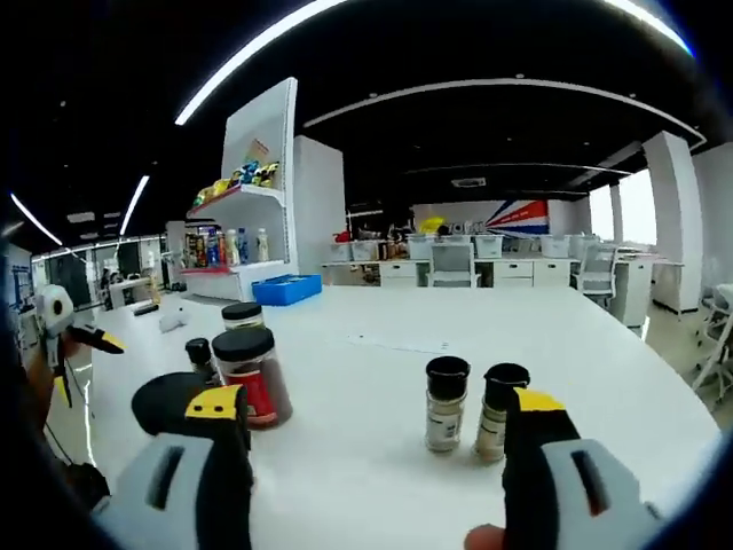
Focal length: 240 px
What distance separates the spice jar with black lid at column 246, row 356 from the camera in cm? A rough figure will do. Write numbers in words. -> twenty-three centimetres
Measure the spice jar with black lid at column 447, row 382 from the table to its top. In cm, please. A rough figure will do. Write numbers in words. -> eleven centimetres
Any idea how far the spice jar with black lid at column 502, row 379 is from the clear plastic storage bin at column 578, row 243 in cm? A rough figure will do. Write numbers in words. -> two hundred forty-five centimetres
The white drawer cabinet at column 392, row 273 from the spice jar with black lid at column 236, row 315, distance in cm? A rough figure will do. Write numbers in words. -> two hundred twenty-one centimetres
